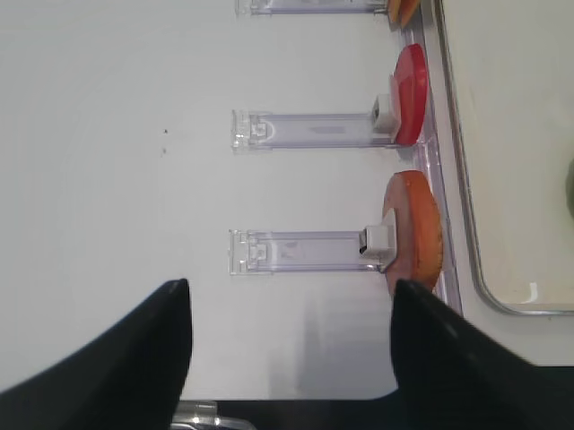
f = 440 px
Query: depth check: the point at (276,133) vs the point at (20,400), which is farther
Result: the point at (276,133)
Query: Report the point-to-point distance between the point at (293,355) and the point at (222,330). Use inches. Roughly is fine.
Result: approx. 2 inches
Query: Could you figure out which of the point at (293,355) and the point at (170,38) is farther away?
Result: the point at (170,38)
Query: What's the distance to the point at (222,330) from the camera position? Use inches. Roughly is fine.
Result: approx. 14 inches
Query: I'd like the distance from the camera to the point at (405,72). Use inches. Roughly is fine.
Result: approx. 14 inches
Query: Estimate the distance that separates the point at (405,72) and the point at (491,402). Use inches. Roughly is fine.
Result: approx. 13 inches
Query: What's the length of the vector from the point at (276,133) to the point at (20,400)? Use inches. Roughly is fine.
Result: approx. 14 inches
